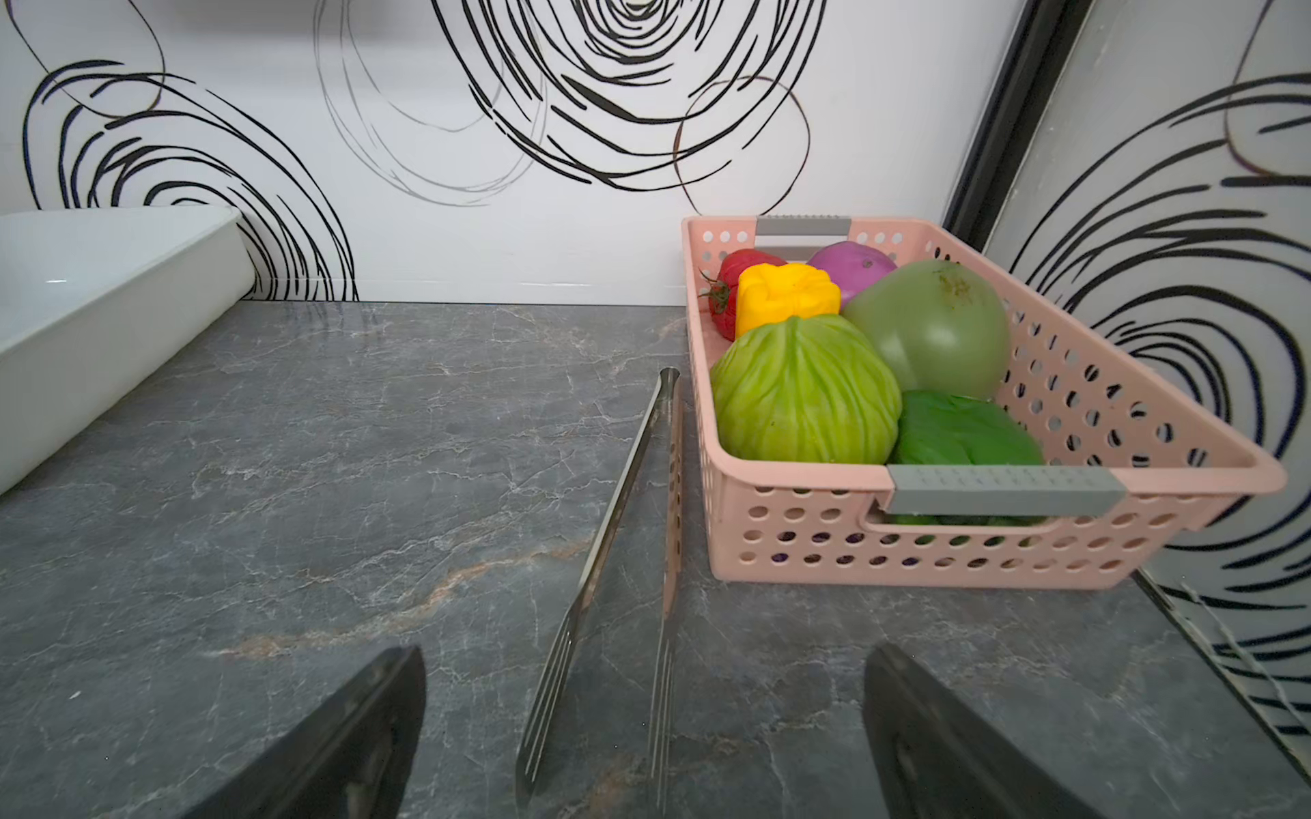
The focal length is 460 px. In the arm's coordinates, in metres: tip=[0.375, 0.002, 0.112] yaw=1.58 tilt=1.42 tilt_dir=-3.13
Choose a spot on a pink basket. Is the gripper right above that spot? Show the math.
Pink basket: pixel (794, 519)
Where the gripper would land: below the picture
Error right in the picture ≈ 0.061 m
Error up in the picture ≈ 0.080 m
Picture right, in the arm's axes = (cos(yaw), sin(yaw)) = (cos(1.58), sin(1.58)) = (-0.009, 1.000)
Picture up, in the arm's axes = (-sin(yaw), cos(yaw)) = (-1.000, -0.009)
Move = error right · picture right + error up · picture up = 0.061 · (-0.009, 1.000) + 0.080 · (-1.000, -0.009) = (-0.081, 0.060) m
New position = tip + move = (0.375, 0.002) + (-0.081, 0.060) = (0.294, 0.062) m
Length of the move = √((-0.081)² + 0.060²) = 0.101 m
Lined up (within 0.02 m)? 0.101 ≥ 0.02, so no
